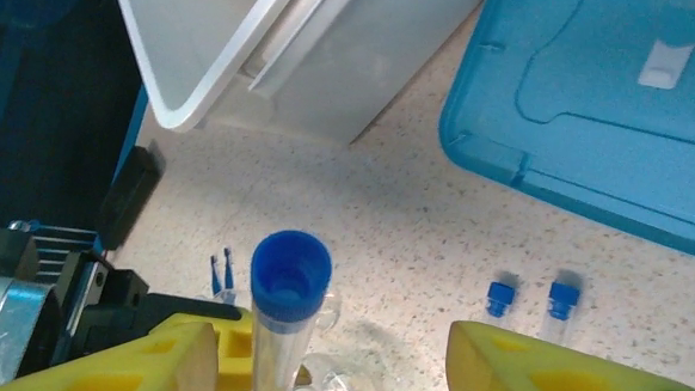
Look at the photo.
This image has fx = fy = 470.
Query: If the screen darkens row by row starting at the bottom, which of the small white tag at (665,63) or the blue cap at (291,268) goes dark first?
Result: The blue cap
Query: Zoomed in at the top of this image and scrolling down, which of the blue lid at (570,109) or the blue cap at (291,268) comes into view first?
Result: The blue lid
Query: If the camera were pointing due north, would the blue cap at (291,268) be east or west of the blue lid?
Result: West
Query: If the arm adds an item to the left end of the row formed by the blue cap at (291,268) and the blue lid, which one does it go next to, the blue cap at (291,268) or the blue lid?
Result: The blue cap
